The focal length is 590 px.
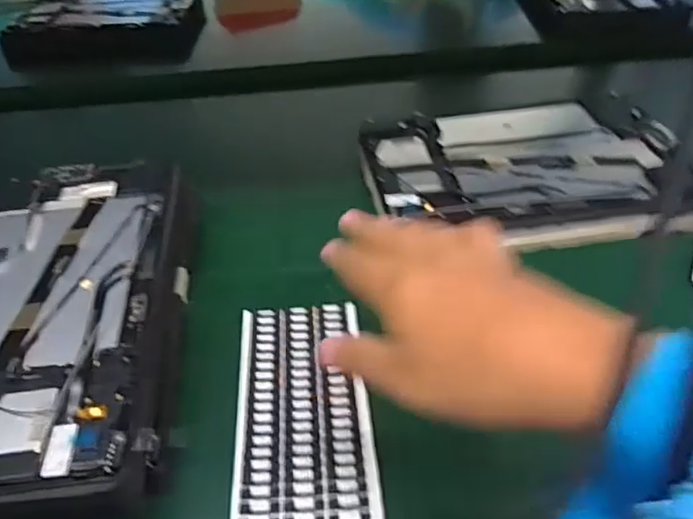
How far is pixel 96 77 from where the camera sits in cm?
84.5

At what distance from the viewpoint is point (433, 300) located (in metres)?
0.213

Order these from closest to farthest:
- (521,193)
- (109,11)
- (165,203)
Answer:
1. (165,203)
2. (521,193)
3. (109,11)

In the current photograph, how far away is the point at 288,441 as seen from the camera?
0.311 metres

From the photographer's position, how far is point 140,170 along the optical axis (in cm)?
40.2

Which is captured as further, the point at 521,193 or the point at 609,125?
the point at 609,125

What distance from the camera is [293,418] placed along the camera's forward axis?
0.321 metres

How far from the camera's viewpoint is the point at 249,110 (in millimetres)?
906

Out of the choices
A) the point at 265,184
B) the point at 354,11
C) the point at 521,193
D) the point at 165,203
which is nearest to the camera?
the point at 165,203

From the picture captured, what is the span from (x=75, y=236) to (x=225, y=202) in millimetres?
558

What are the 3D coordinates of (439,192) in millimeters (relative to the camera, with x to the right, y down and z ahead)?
(67, -51, 442)

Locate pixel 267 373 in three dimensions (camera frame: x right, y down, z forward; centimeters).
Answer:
(-4.7, 6.6, 34.4)

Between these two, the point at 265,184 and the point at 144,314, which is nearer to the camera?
the point at 144,314

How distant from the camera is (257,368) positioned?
34.6 cm

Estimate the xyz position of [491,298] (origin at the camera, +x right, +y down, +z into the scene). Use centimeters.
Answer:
(5.1, 1.3, 21.9)

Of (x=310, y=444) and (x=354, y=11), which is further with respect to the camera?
(x=354, y=11)

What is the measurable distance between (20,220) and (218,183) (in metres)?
0.543

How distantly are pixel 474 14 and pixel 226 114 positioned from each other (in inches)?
26.07

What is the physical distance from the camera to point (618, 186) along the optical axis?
437 mm

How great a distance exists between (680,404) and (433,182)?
0.987 ft

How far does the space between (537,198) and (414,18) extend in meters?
0.963

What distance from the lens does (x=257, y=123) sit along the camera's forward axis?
917 mm

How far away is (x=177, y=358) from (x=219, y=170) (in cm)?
60.7
